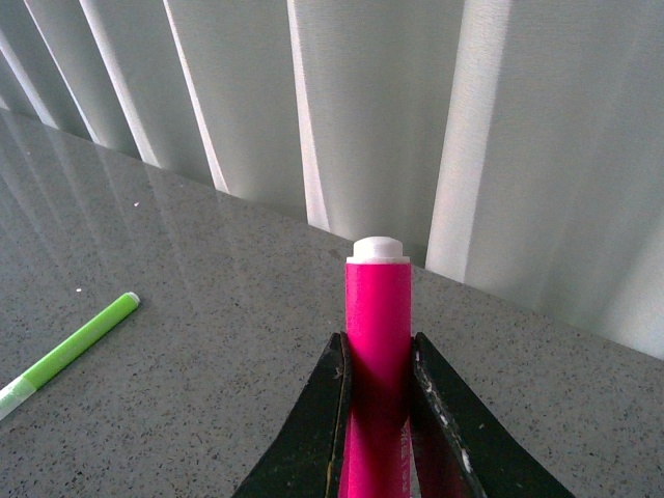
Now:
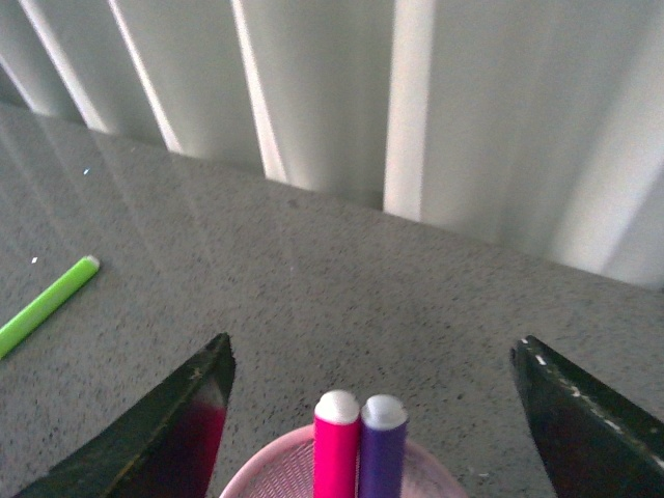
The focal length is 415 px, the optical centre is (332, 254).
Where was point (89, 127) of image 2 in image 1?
[143, 160]
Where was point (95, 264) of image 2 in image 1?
[136, 299]
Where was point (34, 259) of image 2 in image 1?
[79, 289]
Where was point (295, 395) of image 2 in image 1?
hidden
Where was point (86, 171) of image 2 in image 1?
[136, 204]
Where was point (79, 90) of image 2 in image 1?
[138, 127]
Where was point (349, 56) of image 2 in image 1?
[402, 114]
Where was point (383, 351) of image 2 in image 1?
hidden
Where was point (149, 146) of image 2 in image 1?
[198, 184]
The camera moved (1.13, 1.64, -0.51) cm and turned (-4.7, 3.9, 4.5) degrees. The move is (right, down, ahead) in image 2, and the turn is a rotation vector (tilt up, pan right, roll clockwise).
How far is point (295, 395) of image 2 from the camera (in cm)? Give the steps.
Same point in image 1: hidden, so can't triangulate
Depth by eye ≈ 26.1 cm
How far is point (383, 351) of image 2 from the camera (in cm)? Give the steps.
Same point in image 1: hidden, so can't triangulate
Depth by eye ≈ 28.1 cm
